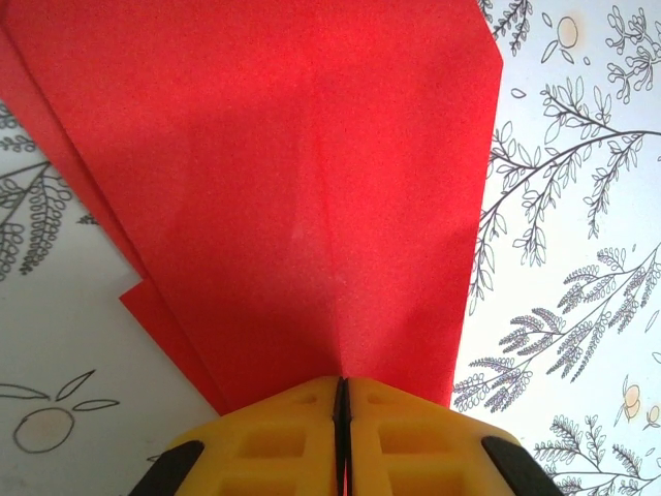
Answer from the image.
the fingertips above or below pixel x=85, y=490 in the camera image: above
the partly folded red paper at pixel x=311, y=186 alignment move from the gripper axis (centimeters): 1 left; 5 up
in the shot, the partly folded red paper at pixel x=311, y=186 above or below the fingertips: above
